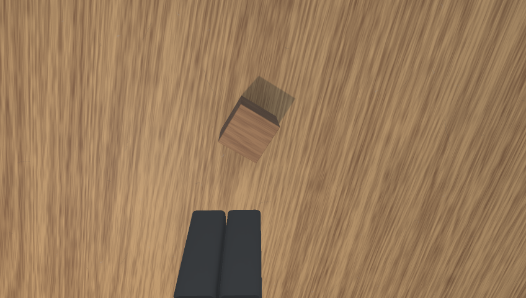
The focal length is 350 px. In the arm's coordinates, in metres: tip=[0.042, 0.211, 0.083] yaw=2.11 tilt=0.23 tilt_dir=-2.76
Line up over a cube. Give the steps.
Cube: at (249, 130)
Where the gripper would land: (237, 119)
Offset right in the picture ≈ 0.007 m
Offset up in the picture ≈ -0.008 m
Picture right, in the arm's axes = (cos(yaw), sin(yaw)) = (cos(2.11), sin(2.11)) = (-0.513, 0.858)
Picture up, in the arm's axes = (-sin(yaw), cos(yaw)) = (-0.858, -0.513)
Move = offset right × picture right + offset up × picture up = 0.007 × (-0.513, 0.858) + (-0.008) × (-0.858, -0.513) = (0.003, 0.010) m
Goal = tip + move = (0.042, 0.211) + (0.003, 0.010) = (0.045, 0.221) m
Length of the move = √(0.003² + 0.010²) = 0.010 m
Lined up to begin with (within 0.02 m)? 0.010 < 0.02, so yes
